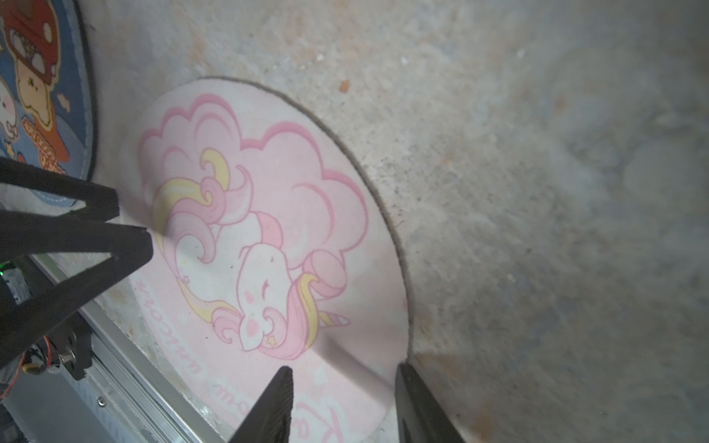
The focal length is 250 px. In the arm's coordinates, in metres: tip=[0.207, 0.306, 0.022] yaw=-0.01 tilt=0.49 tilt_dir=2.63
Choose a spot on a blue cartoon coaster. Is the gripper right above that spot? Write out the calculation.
Blue cartoon coaster: at (52, 134)
Spot straight below the gripper: (357, 355)
Gap right in the picture ≈ -0.223 m
Gap up in the picture ≈ 0.092 m
Picture right, in the arm's axes = (cos(yaw), sin(yaw)) = (cos(-0.01), sin(-0.01)) = (1.000, -0.010)
Picture up, in the arm's axes = (-sin(yaw), cos(yaw)) = (0.010, 1.000)
Move = gap right * picture right + gap up * picture up = -0.223 * (1.000, -0.010) + 0.092 * (0.010, 1.000) = (-0.222, 0.094) m
New position = tip + move = (0.207, 0.306) + (-0.222, 0.094) = (-0.015, 0.400) m
Length of the move = sqrt((-0.222)^2 + 0.094^2) = 0.241 m
Lined up (within 0.02 m)? 0.241 >= 0.02, so no
